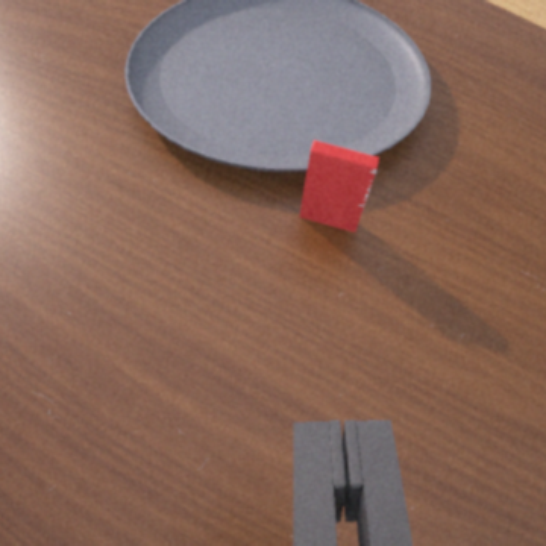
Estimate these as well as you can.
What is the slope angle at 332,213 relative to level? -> Roughly 90 deg
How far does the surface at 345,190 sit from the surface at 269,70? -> Roughly 146 mm
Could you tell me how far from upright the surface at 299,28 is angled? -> Roughly 90 deg
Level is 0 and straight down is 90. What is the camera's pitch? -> Roughly 61 deg
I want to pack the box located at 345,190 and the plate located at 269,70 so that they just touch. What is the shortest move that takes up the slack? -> Roughly 15 mm
